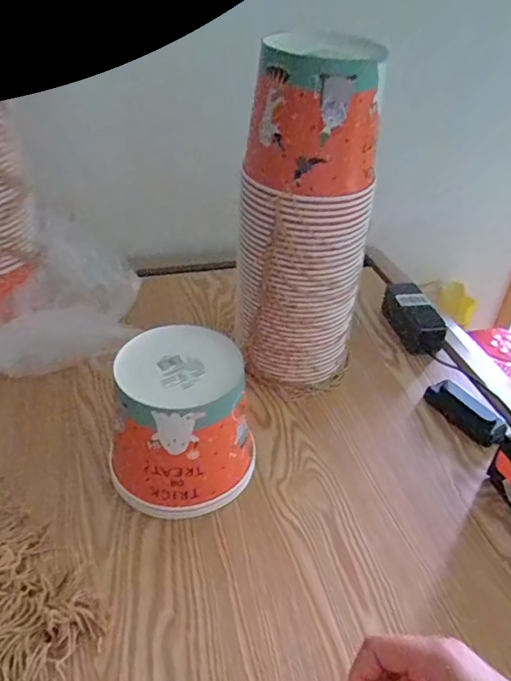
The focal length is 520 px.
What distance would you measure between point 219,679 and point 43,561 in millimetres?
197

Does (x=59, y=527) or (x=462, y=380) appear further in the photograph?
(x=462, y=380)

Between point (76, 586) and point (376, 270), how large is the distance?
0.762 meters

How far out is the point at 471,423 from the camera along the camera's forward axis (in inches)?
26.46

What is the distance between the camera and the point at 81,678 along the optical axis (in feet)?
1.408

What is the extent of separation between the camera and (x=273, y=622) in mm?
478

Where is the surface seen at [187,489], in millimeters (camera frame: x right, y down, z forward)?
(-70, 153, 535)

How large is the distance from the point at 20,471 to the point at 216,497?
0.740 feet

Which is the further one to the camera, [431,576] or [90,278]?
[90,278]

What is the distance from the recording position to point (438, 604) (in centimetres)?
49.8

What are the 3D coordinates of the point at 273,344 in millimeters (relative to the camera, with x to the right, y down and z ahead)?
(24, 5, 695)

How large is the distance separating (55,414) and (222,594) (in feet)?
1.039

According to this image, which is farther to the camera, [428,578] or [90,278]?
[90,278]

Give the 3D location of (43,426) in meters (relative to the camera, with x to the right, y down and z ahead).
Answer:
(-0.263, 0.107, 0.646)

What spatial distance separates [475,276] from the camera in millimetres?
1610

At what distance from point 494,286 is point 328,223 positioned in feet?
3.782

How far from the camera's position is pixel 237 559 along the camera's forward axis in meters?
0.526

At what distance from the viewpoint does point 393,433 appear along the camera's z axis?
26.59 inches

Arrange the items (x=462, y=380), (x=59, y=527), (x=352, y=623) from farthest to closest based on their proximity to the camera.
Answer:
(x=462, y=380) → (x=59, y=527) → (x=352, y=623)

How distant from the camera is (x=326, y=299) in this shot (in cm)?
66.4

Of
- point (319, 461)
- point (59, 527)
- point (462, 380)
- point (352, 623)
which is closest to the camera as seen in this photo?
point (352, 623)

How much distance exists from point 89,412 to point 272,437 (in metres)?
0.237

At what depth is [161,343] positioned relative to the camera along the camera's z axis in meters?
0.557
